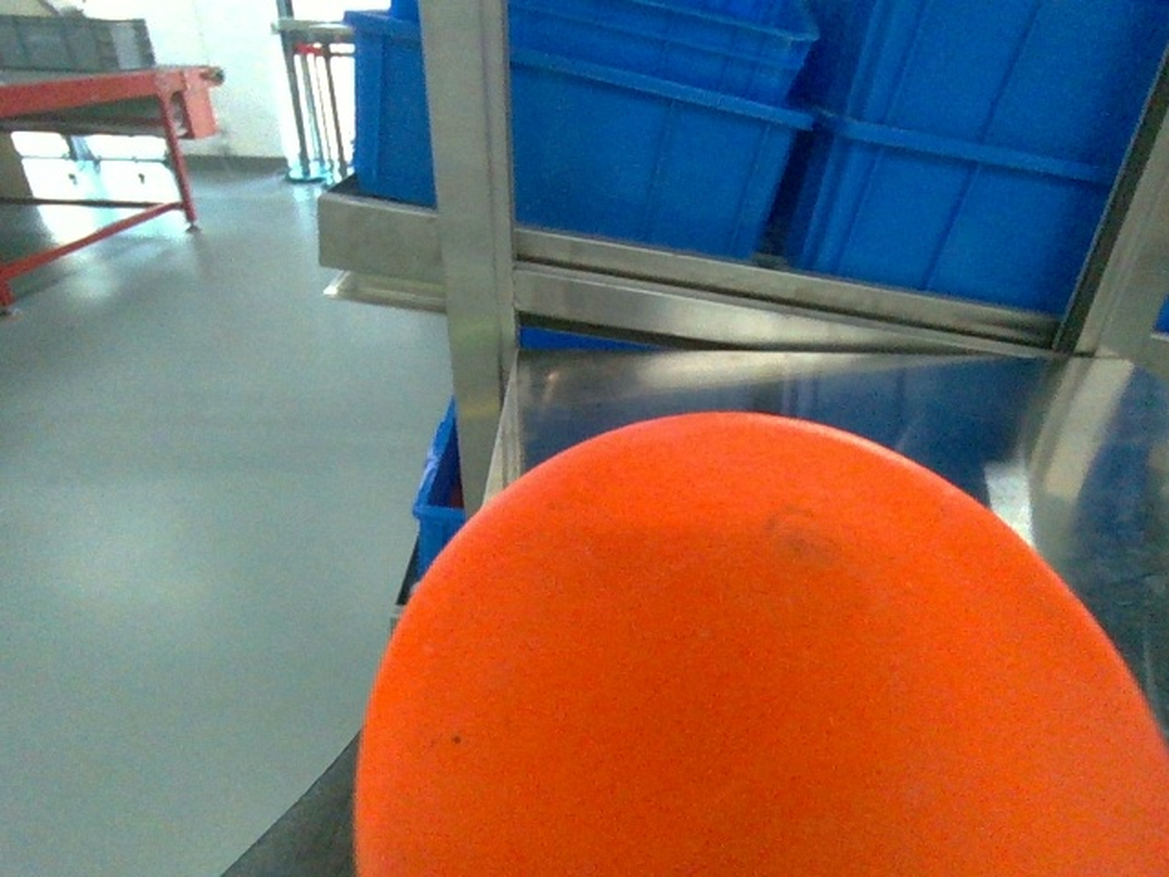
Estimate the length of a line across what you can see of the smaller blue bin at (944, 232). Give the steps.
Real size ≈ 15.0 cm
Opposite edges: (933, 291), (962, 142)
Size in pixels = √((962 − 933)² + (291 − 142)²) = 152 px
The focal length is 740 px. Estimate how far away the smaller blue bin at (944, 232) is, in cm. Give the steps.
Depth = focal length × real size / size in pixels = 740 × 15.0 / 152 = 73.0 cm
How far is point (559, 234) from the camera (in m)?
0.725
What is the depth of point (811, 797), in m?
0.065
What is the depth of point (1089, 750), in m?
0.065
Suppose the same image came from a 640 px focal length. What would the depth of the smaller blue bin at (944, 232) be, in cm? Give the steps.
Depth = focal length × real size / size in pixels = 640 × 15.0 / 152 = 63.2 cm
